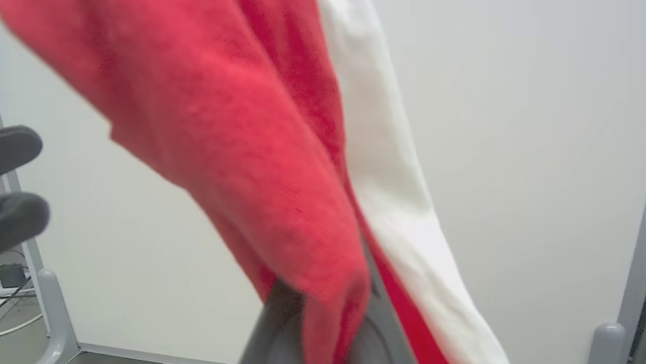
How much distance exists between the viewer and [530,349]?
594mm

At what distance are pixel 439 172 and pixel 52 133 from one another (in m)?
0.61

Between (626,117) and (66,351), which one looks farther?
(66,351)

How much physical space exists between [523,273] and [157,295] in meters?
0.61

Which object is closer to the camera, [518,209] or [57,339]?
[518,209]

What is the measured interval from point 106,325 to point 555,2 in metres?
0.89

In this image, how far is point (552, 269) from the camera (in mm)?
551

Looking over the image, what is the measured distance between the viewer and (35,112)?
2.215 feet

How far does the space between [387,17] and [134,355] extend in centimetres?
76.2

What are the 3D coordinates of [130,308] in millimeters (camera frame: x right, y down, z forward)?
(-360, 236, 758)

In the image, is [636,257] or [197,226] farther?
[197,226]

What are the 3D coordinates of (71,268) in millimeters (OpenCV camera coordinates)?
(-472, 162, 763)

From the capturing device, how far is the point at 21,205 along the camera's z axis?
123mm

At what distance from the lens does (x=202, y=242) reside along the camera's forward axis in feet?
2.21

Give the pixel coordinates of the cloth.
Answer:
[268,130]

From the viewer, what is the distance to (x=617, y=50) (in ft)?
1.51

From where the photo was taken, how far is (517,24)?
47.8cm

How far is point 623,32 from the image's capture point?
0.46 metres
